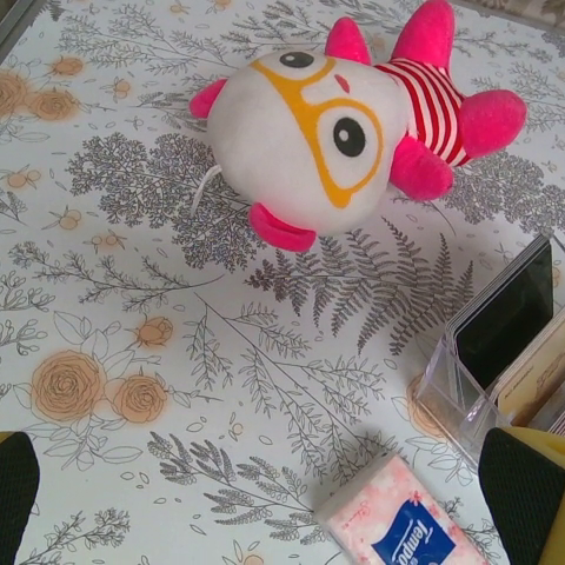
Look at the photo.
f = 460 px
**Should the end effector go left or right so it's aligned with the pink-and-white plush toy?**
The answer is right.

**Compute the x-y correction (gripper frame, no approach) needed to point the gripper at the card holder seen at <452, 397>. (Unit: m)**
Move the gripper 0.105 meters right and 0.086 meters down.

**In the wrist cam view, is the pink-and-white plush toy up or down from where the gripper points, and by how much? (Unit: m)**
Nudge it 0.038 meters up.

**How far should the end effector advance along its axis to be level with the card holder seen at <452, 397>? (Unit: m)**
About 0.120 meters, forward only.

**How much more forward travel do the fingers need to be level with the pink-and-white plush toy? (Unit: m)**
Close to 0.182 meters.

